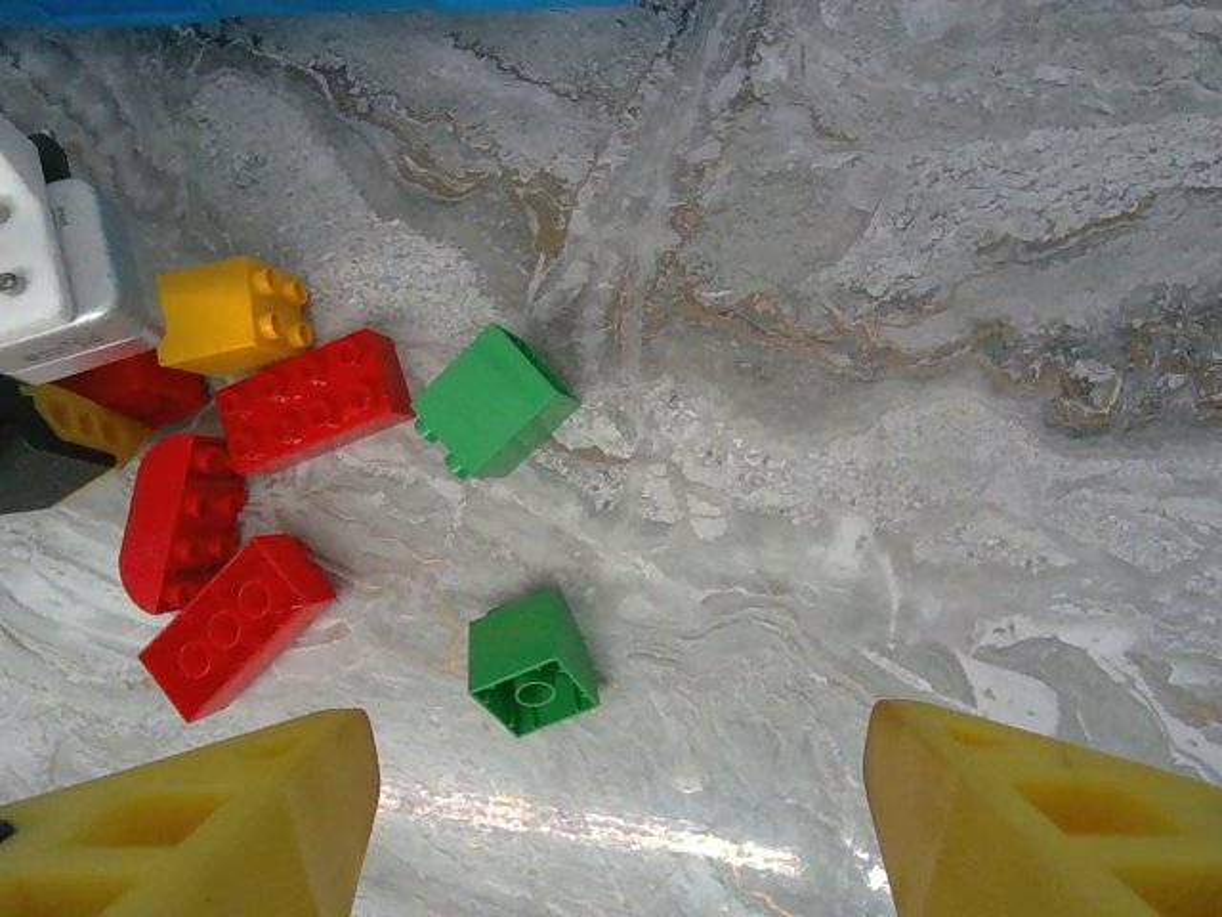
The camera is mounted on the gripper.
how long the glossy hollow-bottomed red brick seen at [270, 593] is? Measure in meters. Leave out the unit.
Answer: 0.067
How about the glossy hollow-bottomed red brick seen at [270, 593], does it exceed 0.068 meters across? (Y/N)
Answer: N
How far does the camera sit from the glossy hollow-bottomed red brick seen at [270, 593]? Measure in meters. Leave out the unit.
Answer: 0.255
